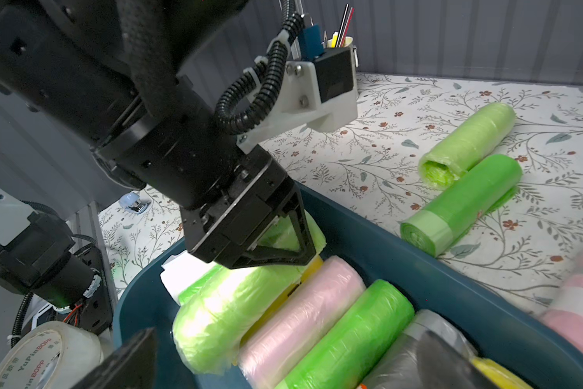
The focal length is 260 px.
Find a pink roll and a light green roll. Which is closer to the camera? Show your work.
Pink roll: pixel (327, 294), depth: about 23.8 cm
Light green roll: pixel (480, 133), depth: about 33.2 cm
Depths: 23.8 < 33.2
Closer to the camera: pink roll
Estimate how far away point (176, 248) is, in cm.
31.5
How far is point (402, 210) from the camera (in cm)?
34.2
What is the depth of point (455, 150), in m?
0.321
